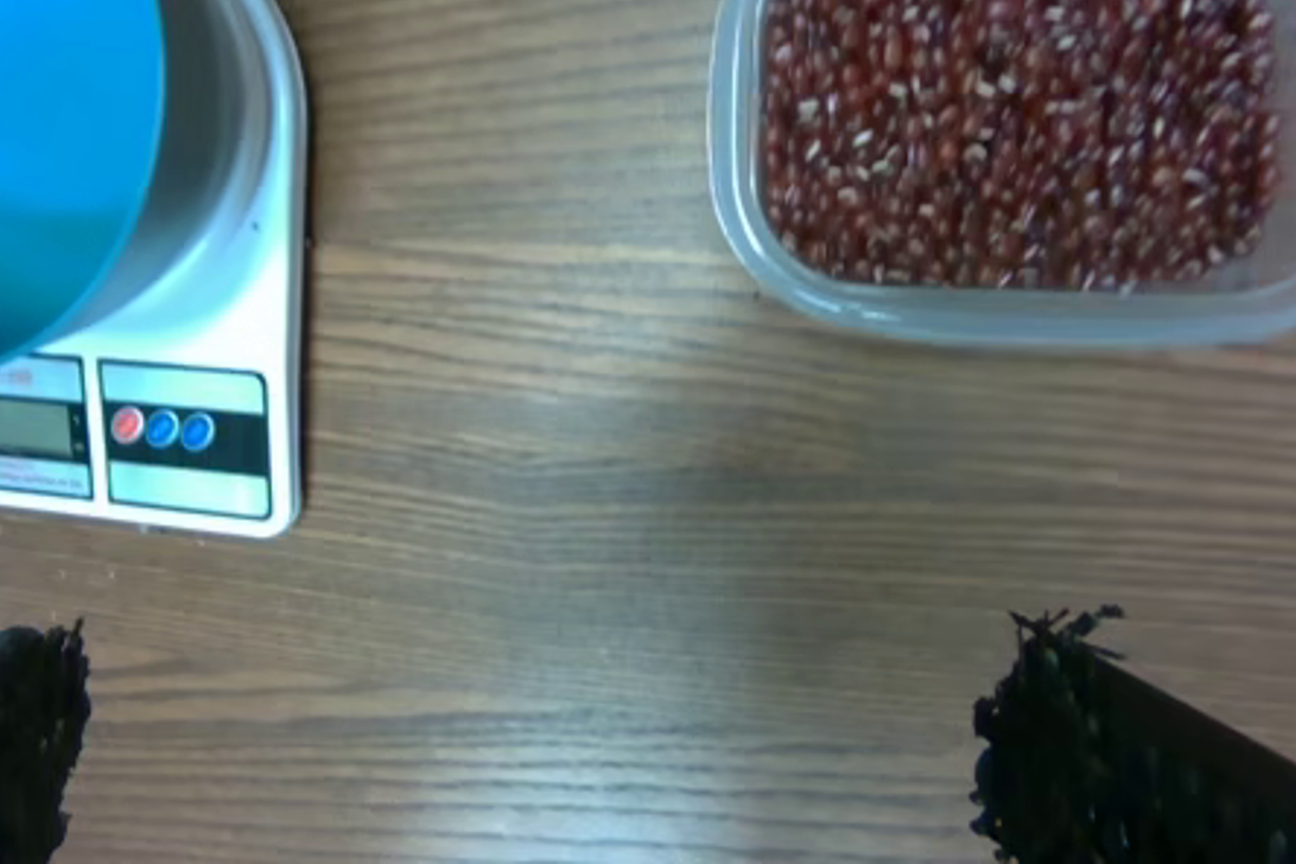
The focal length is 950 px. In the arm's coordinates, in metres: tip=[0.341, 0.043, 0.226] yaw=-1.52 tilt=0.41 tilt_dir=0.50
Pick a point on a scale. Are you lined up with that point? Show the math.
Scale: pixel (126, 427)
Where the gripper would land: (680, 400)
Error right in the picture ≈ -0.200 m
Error up in the picture ≈ -0.014 m
Picture right, in the arm's axes = (cos(yaw), sin(yaw)) = (cos(-1.52), sin(-1.52)) = (0.051, -0.999)
Picture up, in the arm's axes = (-sin(yaw), cos(yaw)) = (0.999, 0.051)
Move = error right · picture right + error up · picture up = -0.200 · (0.051, -0.999) + (-0.014) · (0.999, 0.051) = (-0.024, 0.199) m
Target = tip + move = (0.341, 0.043) + (-0.024, 0.199) = (0.317, 0.242) m
Length of the move = √((-0.024)² + 0.199²) = 0.200 m
Lined up (within 0.02 m)? 0.200 ≥ 0.02, so no
